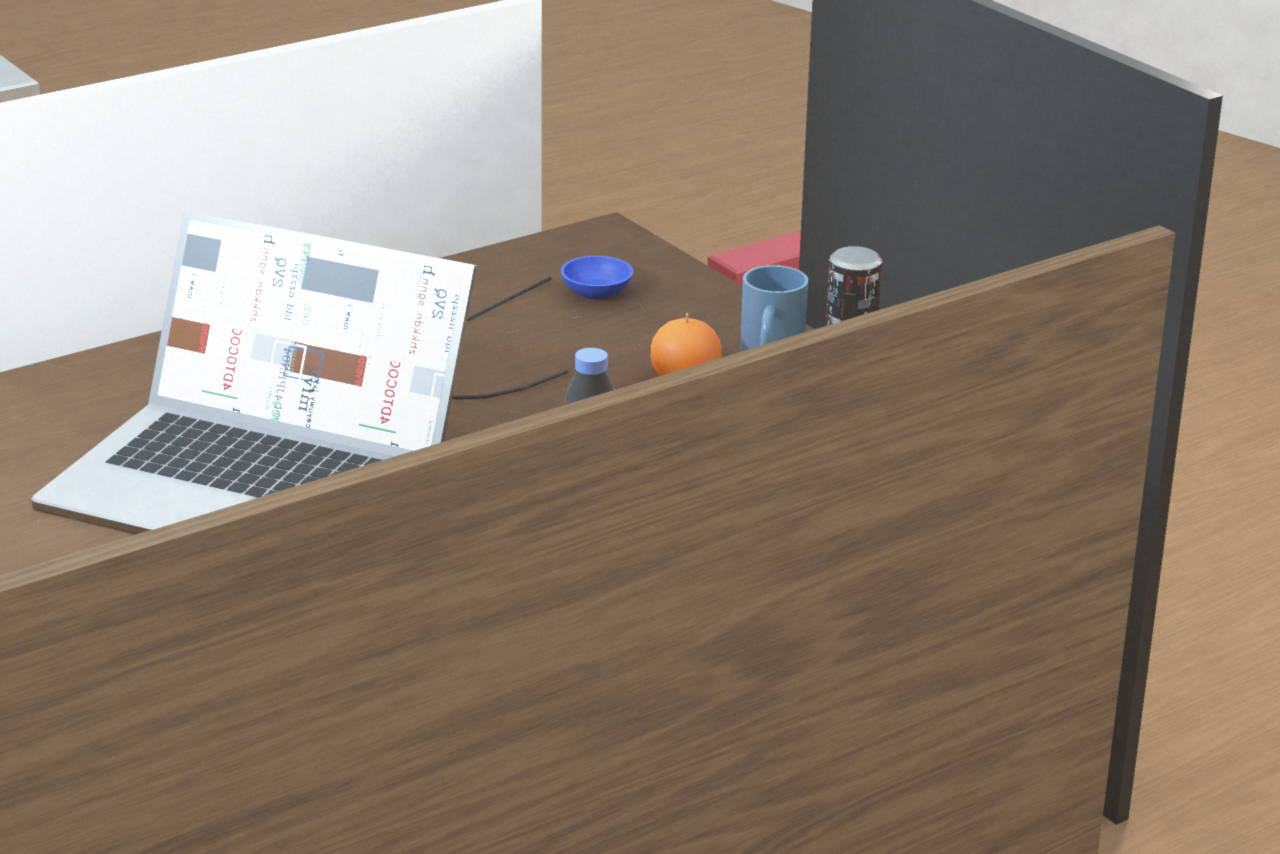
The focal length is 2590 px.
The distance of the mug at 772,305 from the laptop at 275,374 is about 51 cm.
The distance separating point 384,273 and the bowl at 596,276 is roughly 43 cm.
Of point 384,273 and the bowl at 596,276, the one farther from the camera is the bowl at 596,276.
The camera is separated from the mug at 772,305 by 263 cm.
